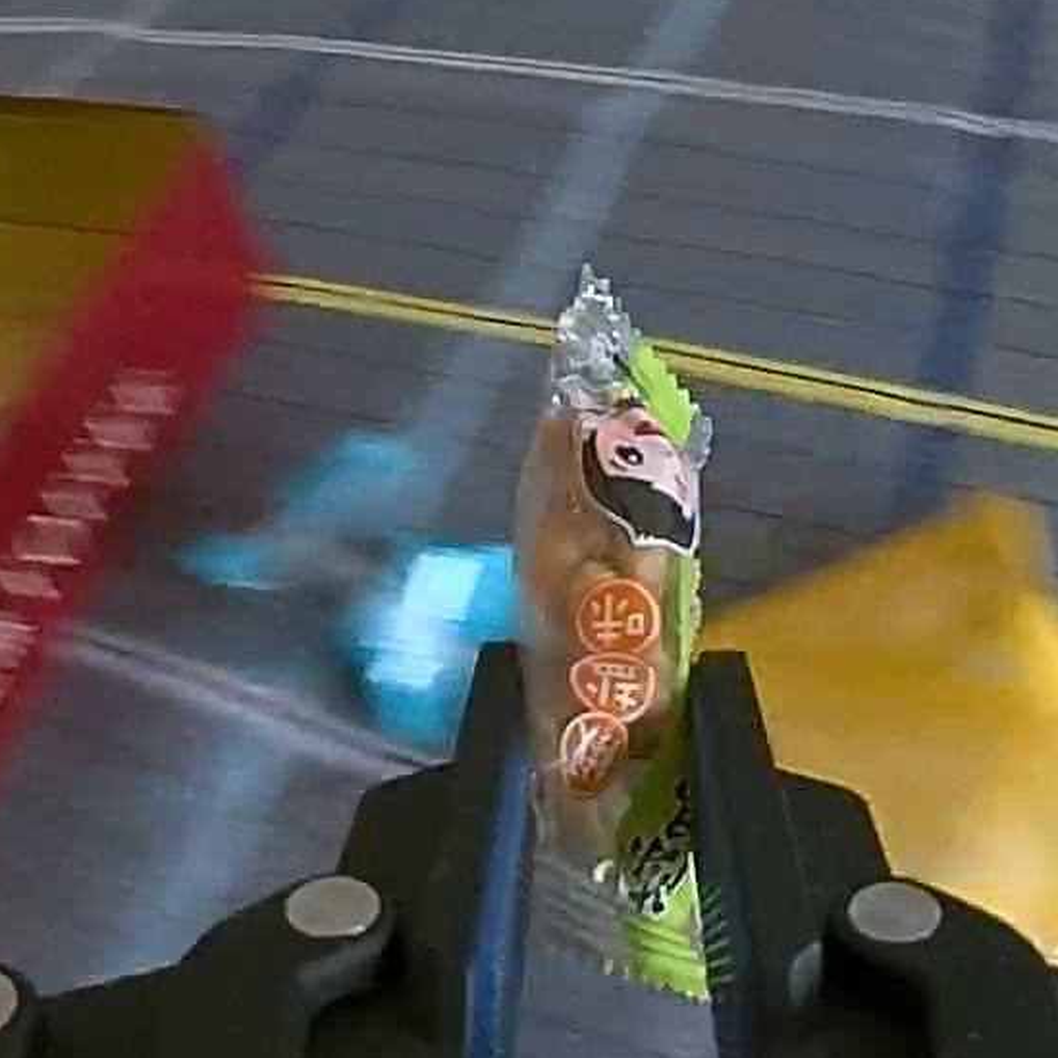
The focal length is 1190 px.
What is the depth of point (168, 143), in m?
0.28
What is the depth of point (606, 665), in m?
0.11
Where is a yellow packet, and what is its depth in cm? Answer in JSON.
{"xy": [995, 731], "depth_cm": 18.1}
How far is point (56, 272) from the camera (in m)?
0.31
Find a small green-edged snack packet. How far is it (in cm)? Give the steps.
Pixel: (621, 555)
Endpoints: (520, 630), (701, 632)
Span in the image = sqrt((701 - 520)^2 + (632 - 630)^2) = 181 px
True span: about 1.8 cm
Depth = focal length * true span / span in the image = 1190 * 1.8 / 181 = 11.8 cm
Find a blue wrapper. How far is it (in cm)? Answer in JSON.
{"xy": [388, 608], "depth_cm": 20.5}
